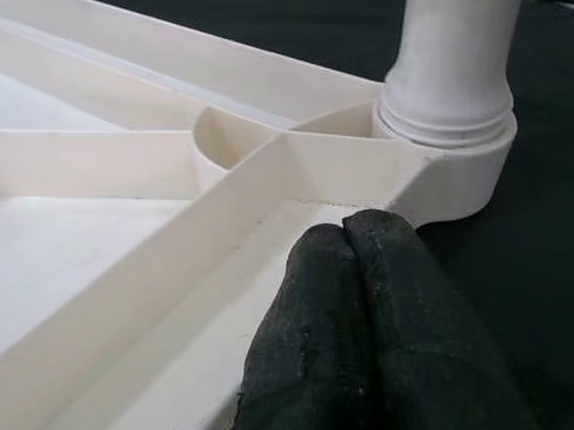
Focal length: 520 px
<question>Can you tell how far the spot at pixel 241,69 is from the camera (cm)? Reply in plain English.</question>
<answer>It's roughly 26.1 cm from the lens.</answer>
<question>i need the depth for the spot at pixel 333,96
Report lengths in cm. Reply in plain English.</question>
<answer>The spot at pixel 333,96 sits about 23.8 cm away.</answer>
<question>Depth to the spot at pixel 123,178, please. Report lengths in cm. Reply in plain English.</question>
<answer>Maybe 22.2 cm.</answer>
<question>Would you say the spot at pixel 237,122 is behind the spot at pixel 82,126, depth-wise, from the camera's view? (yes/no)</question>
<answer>No</answer>
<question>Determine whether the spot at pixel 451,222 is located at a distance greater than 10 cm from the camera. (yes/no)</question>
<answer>Yes</answer>
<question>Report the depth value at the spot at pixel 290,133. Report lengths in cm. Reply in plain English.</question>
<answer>It's about 19.6 cm away.</answer>
